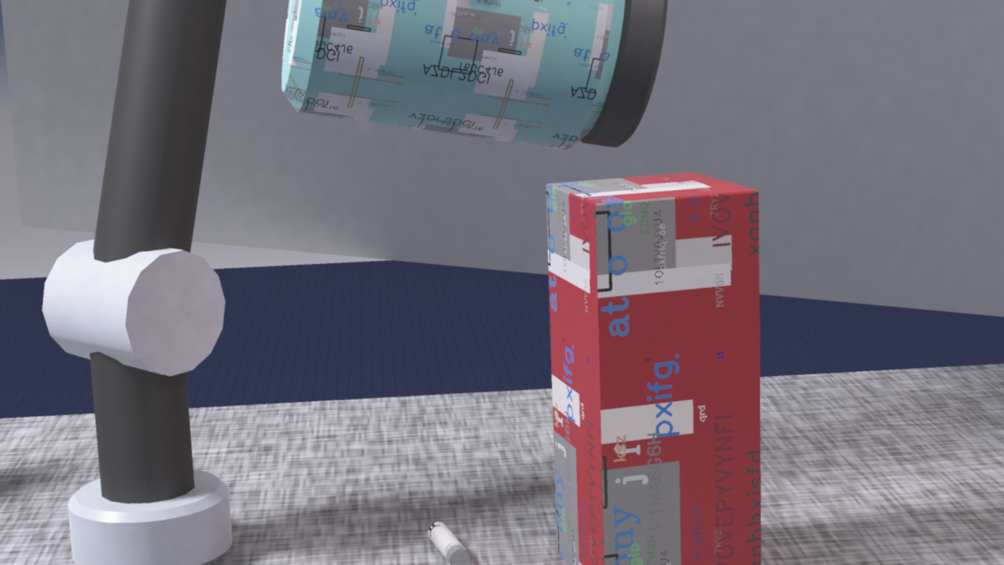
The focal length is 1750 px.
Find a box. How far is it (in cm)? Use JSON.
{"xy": [655, 370], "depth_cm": 79.0}
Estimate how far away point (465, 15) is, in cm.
56.6
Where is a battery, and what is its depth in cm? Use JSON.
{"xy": [448, 544], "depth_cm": 86.2}
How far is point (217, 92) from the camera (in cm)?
578.3
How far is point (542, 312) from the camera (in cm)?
466.7
